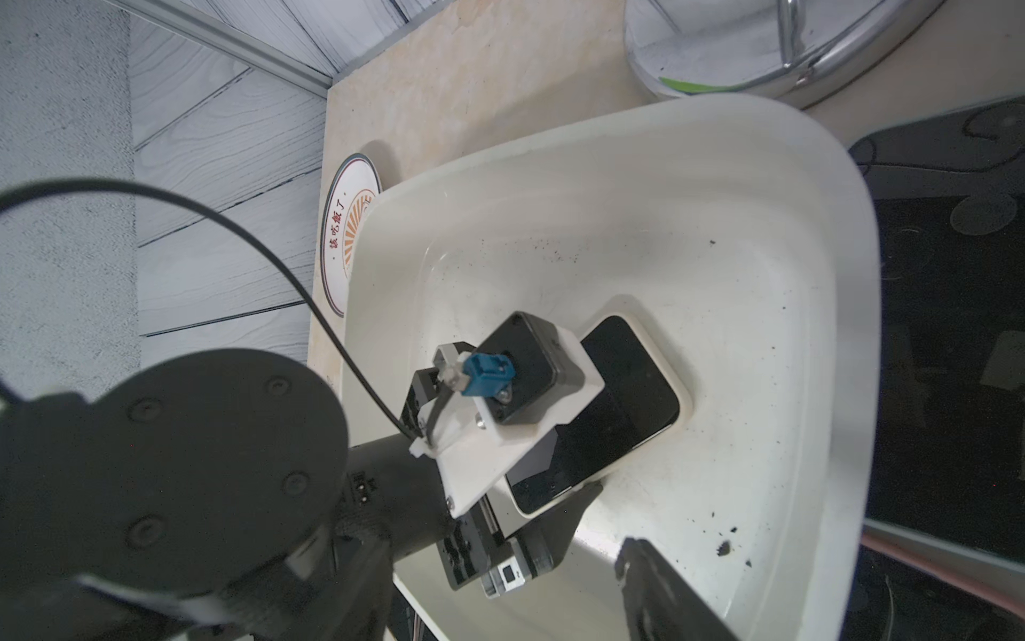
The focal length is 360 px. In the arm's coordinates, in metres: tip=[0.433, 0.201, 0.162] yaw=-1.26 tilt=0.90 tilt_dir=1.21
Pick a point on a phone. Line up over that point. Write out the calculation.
Phone: at (625, 399)
Spot straight below the gripper: (693, 447)
Gap right in the picture ≈ -0.029 m
Gap up in the picture ≈ 0.023 m
Picture right, in the arm's axes = (cos(yaw), sin(yaw)) = (cos(-1.26), sin(-1.26)) = (0.306, -0.952)
Picture up, in the arm's axes = (-sin(yaw), cos(yaw)) = (0.952, 0.306)
Move = gap right × picture right + gap up × picture up = -0.029 × (0.306, -0.952) + 0.023 × (0.952, 0.306) = (0.013, 0.035) m
Target = tip + move = (0.433, 0.201) + (0.013, 0.035) = (0.446, 0.236) m
Distance to move = √(0.013² + 0.035²) = 0.037 m
Already lined up (within 0.02 m)? 0.037 ≥ 0.02, so no
